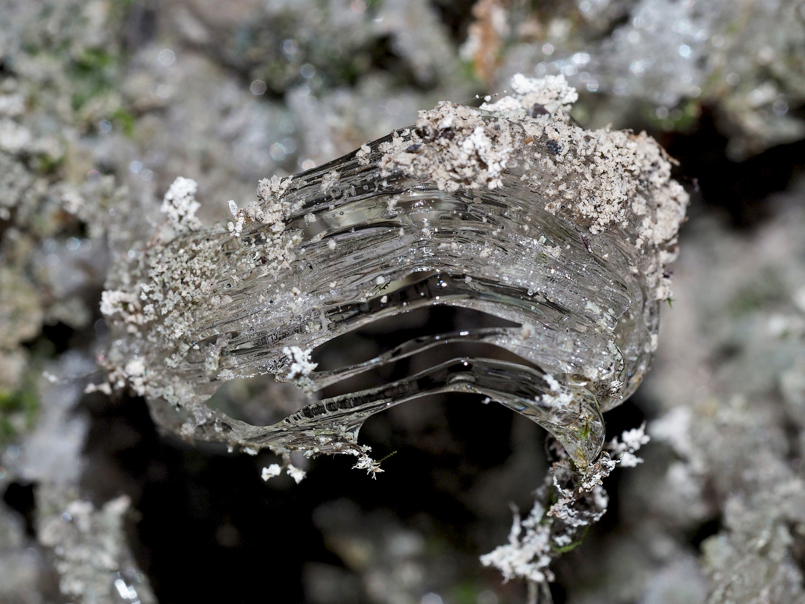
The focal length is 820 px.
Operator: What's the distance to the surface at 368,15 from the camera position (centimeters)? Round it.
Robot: 6 centimeters
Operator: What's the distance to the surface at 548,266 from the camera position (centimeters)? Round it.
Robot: 4 centimeters
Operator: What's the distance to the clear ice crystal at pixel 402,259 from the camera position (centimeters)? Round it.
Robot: 4 centimeters
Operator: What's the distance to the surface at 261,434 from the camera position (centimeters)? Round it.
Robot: 4 centimeters
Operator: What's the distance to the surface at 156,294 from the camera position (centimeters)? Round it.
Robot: 4 centimeters
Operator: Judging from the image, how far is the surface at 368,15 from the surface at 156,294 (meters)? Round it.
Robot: 0.03 meters
